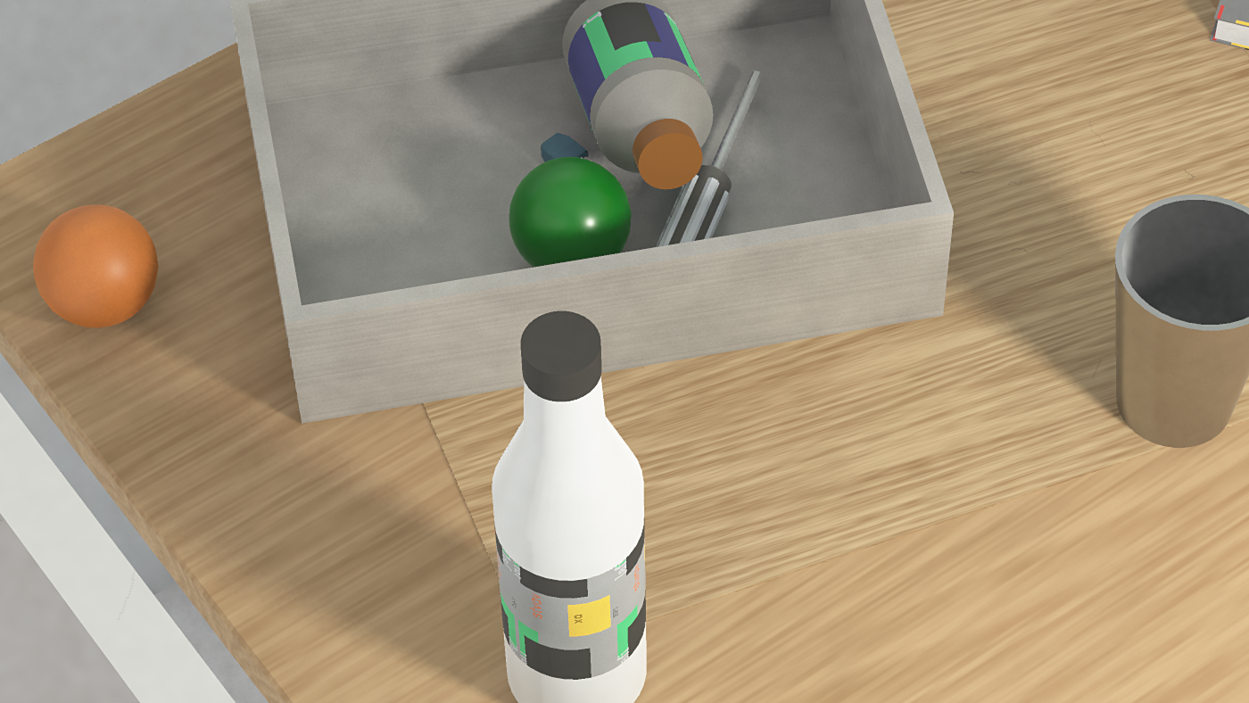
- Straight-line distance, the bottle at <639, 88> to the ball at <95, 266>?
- Approximately 26 cm.
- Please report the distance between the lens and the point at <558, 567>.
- Around 128 cm.
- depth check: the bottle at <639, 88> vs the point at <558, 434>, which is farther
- Probably the bottle at <639, 88>.
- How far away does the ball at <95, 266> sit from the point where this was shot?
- Around 147 cm.
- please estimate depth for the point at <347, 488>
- It's 145 cm away.
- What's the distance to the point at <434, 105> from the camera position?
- About 158 cm.
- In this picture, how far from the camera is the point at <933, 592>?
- Roughly 141 cm.
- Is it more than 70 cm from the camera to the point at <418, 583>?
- yes
